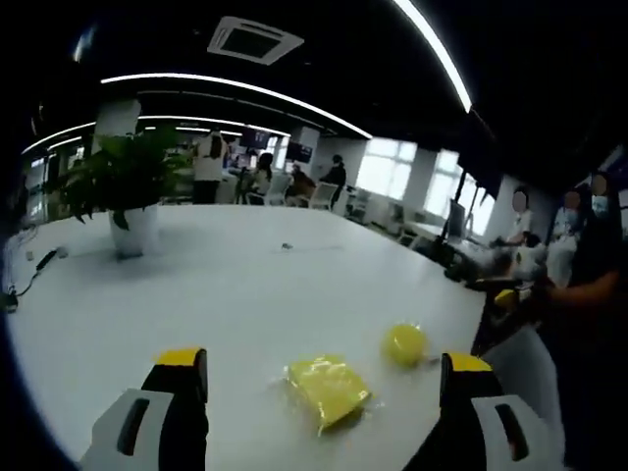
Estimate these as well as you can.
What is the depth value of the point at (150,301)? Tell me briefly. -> About 0.26 m from the camera.
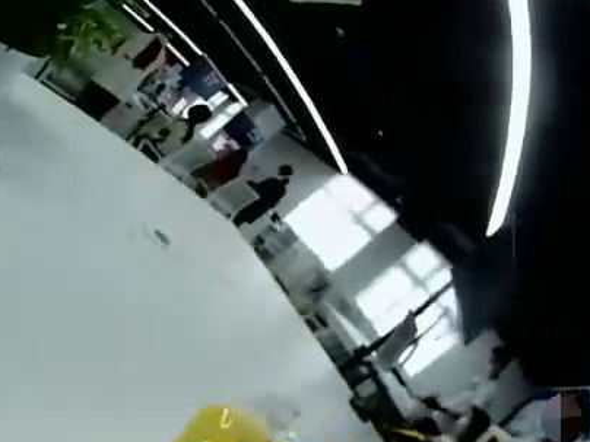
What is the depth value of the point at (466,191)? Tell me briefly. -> About 3.27 m from the camera.
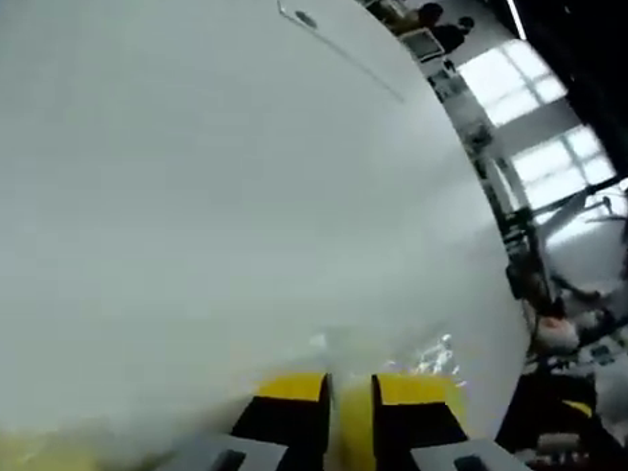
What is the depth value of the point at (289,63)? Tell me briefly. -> About 0.23 m from the camera.
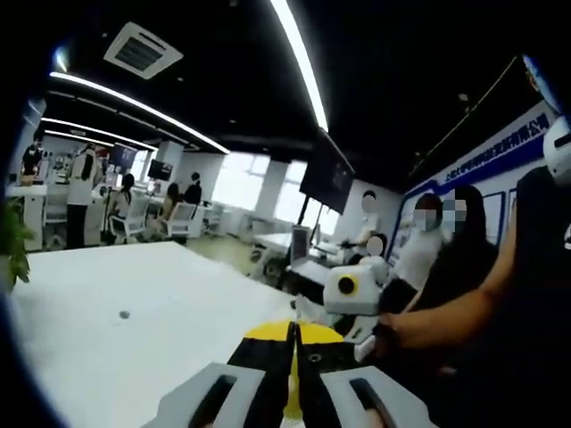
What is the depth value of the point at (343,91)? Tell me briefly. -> About 1.86 m from the camera.
